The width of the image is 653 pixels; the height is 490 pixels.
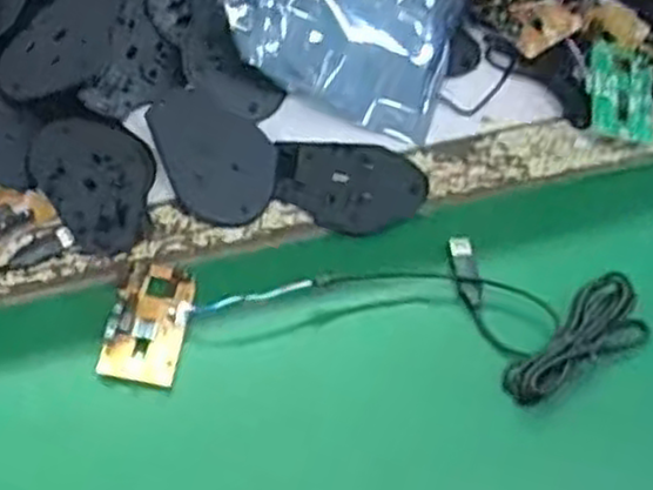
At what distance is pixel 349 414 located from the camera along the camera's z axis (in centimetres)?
51.0

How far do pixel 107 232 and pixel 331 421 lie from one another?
0.189 metres

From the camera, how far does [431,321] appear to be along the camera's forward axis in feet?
1.807

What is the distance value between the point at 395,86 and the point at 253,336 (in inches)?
9.08

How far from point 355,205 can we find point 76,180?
0.187m

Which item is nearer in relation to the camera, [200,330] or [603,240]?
[200,330]

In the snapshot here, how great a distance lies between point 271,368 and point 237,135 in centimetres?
17.6

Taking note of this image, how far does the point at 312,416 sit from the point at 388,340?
2.65 inches

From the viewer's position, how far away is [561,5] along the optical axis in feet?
2.317

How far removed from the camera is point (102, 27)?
638mm

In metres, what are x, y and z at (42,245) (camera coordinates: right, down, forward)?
(-0.182, 0.000, 0.558)

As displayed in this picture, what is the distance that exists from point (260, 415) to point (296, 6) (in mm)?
298

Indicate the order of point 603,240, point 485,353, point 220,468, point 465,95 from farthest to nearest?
1. point 465,95
2. point 603,240
3. point 485,353
4. point 220,468

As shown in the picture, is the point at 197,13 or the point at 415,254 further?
the point at 197,13

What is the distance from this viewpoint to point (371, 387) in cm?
52.1

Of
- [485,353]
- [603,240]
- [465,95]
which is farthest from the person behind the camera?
[465,95]

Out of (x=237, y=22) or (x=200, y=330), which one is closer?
(x=200, y=330)

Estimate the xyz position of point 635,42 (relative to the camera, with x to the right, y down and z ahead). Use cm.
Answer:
(23.2, -15.3, 70.5)

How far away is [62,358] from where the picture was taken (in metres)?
0.522

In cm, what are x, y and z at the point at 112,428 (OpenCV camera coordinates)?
(-12.3, 10.6, 50.4)

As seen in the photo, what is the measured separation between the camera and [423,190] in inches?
24.28

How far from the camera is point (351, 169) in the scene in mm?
620

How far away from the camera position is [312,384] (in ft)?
1.705
